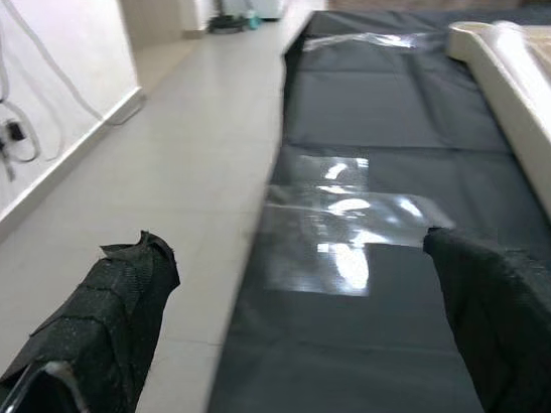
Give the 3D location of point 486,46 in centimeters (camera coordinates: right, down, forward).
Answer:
(23.4, -17.7, 45.7)

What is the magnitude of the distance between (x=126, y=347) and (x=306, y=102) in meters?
0.379

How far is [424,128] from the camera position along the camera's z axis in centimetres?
36.8

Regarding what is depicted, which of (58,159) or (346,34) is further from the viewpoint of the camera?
(58,159)

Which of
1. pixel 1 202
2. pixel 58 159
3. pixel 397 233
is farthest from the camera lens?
pixel 58 159

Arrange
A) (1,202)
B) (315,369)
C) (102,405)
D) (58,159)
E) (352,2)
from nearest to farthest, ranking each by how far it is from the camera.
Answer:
(102,405)
(315,369)
(352,2)
(1,202)
(58,159)

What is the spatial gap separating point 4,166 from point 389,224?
1448mm

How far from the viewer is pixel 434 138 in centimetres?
35.2

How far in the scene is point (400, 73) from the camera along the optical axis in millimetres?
480

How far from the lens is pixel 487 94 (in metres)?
0.417

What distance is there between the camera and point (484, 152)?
330mm

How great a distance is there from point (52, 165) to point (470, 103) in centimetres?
156.0

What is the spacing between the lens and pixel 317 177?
30.7cm

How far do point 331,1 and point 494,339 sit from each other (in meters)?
1.175

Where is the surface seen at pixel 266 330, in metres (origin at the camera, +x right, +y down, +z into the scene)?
(-0.004, 0.060, 0.197)

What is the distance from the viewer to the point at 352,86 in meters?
0.454

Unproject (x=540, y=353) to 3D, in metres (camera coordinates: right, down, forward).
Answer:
(0.041, 0.023, 0.064)

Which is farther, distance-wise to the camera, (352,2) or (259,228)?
(352,2)

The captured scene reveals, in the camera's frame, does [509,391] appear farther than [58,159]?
No

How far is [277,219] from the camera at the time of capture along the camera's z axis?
26.9 centimetres

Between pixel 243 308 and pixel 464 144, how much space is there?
241mm

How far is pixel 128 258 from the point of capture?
84 mm

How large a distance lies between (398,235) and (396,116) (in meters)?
0.176
